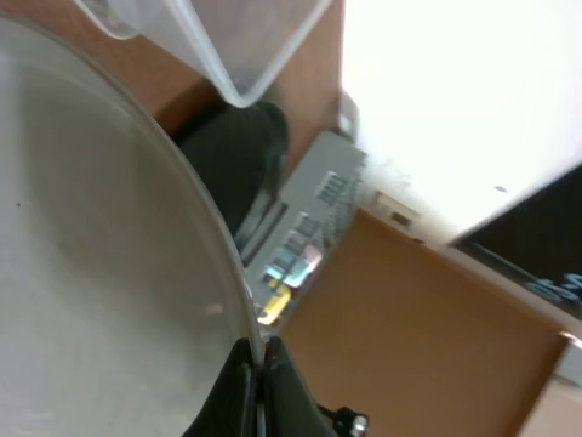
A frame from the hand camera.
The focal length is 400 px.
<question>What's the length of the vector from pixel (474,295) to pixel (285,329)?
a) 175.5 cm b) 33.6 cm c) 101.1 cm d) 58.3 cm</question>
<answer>d) 58.3 cm</answer>
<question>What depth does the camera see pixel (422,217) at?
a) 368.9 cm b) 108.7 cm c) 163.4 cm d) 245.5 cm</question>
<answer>b) 108.7 cm</answer>
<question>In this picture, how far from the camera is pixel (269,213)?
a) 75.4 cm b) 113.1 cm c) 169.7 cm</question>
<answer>a) 75.4 cm</answer>
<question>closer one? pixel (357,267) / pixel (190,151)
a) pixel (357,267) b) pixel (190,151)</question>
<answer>b) pixel (190,151)</answer>
